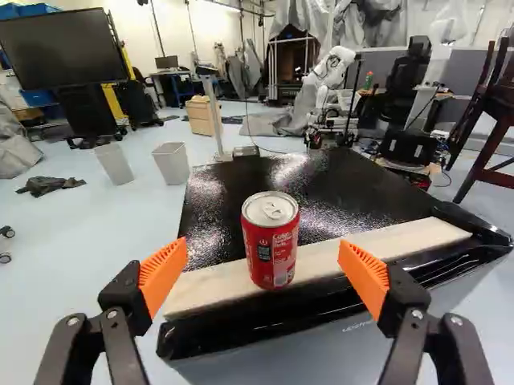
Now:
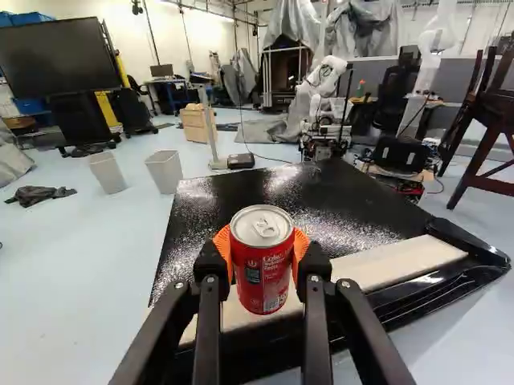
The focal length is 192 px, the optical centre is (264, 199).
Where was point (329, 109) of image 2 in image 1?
[336, 101]
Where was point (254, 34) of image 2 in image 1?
[260, 25]
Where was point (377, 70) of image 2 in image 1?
[386, 61]
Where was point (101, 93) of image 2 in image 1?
[107, 85]
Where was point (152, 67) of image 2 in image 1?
[157, 59]
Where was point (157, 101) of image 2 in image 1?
[162, 93]
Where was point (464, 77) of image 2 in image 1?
[475, 69]
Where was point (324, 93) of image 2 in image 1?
[331, 85]
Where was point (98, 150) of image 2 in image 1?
[105, 142]
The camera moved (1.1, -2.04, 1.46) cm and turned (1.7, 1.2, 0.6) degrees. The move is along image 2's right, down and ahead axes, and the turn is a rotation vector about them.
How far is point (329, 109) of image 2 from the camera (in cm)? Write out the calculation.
In image 1: (336, 101)
Lens distortion: small
With the camera's turn undone = (336, 101) rotated by (-1.7, -1.2, -0.6) degrees = (329, 108)
Disparity in y = 108 − 109 = -1 px, too small to triangulate
Estimated depth ≈ 235.2 cm
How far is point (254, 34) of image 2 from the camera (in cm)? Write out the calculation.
In image 1: (260, 25)
Lens distortion: small
With the camera's turn undone = (260, 25) rotated by (-1.7, -1.2, -0.6) degrees = (254, 35)
Disparity in y = 35 − 34 = 1 px, too small to triangulate
Estimated depth ≈ 723.6 cm
